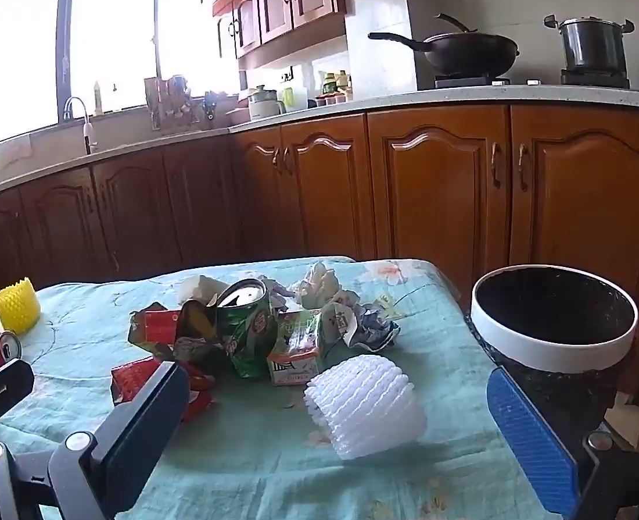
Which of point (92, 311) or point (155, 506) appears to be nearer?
point (155, 506)

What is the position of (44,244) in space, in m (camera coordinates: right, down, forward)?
(-1.158, -0.067, 1.179)

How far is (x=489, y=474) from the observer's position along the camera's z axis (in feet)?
0.57

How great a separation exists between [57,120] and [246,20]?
47.87 inches

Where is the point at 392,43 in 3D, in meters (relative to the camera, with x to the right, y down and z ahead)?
(0.263, -0.808, 1.142)

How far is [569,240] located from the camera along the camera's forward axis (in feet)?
2.19

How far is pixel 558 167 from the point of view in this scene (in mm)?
637

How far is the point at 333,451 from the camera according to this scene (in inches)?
8.59

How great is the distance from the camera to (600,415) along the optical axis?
257 mm

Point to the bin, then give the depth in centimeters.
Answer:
[555,317], 38.9 centimeters

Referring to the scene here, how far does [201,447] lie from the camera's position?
0.757 ft

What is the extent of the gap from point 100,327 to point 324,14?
1461 millimetres

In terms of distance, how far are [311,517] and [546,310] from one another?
38.4 cm

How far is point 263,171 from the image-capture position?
149.4cm

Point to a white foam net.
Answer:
[366, 407]

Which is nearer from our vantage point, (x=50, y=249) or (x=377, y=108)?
(x=377, y=108)

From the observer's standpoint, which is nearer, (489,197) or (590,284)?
(590,284)

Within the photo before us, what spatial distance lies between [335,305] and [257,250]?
1434mm

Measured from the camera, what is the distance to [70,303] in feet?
1.73
